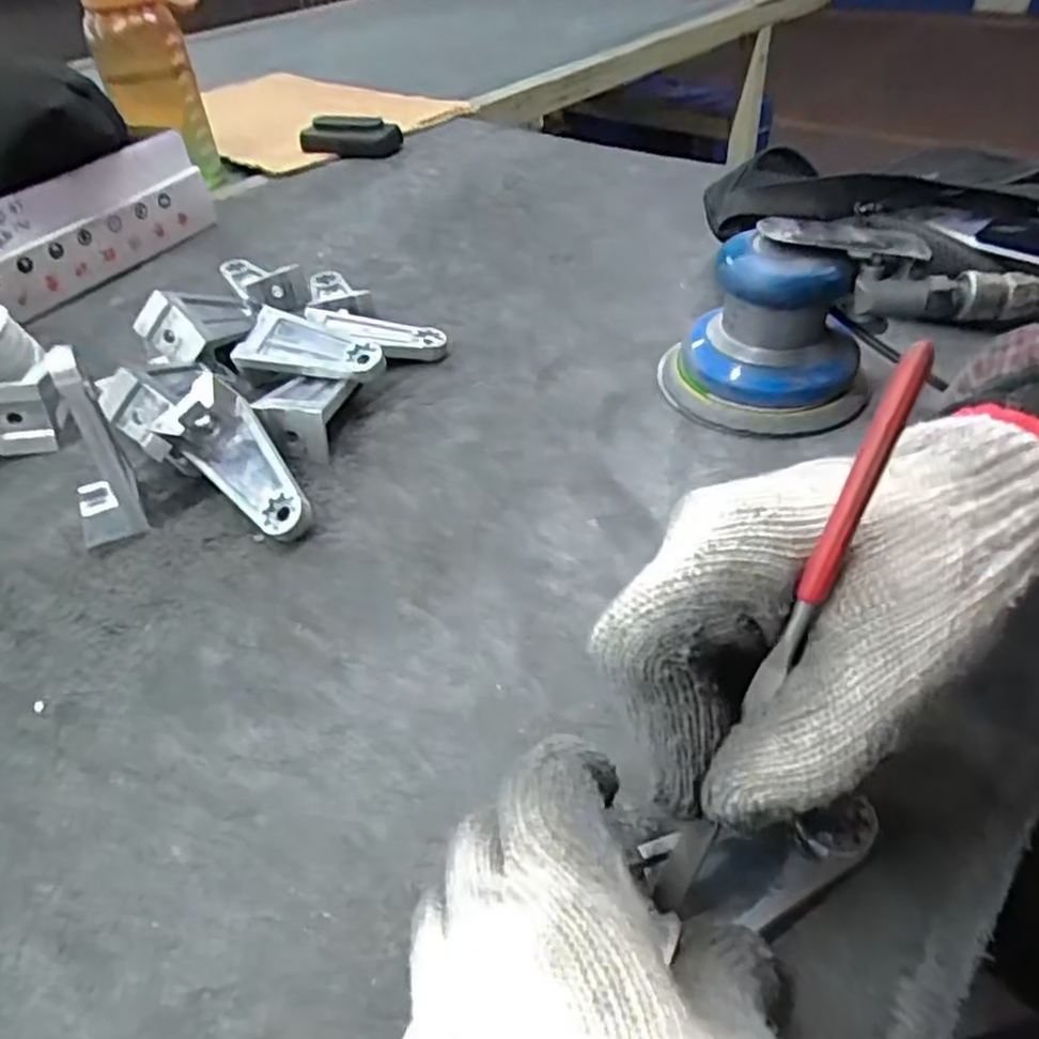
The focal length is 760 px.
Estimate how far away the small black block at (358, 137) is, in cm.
83.0
